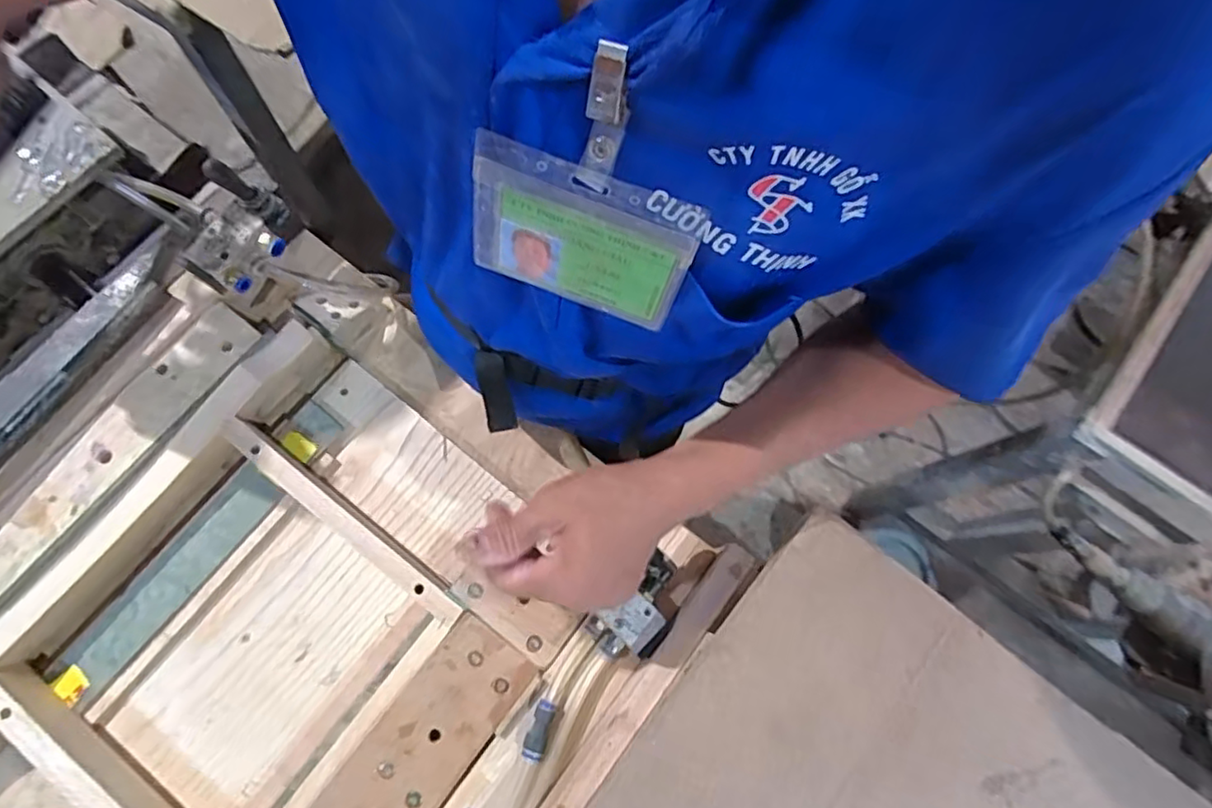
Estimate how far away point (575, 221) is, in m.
0.289
